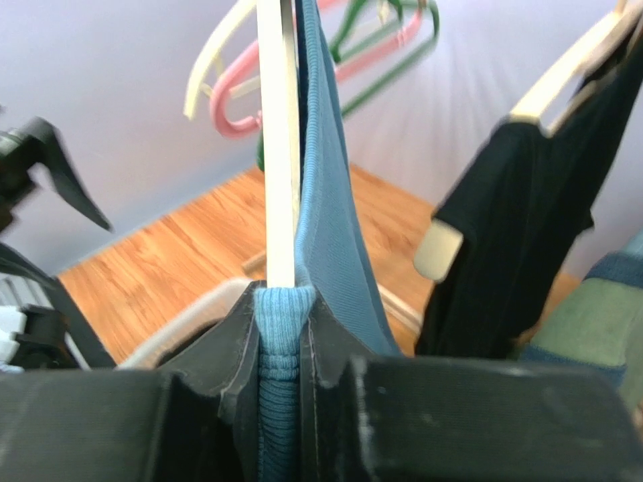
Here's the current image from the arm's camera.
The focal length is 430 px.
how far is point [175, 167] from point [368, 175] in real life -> 18.4 inches
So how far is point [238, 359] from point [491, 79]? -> 31.0 inches
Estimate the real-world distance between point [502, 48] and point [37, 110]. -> 31.4 inches
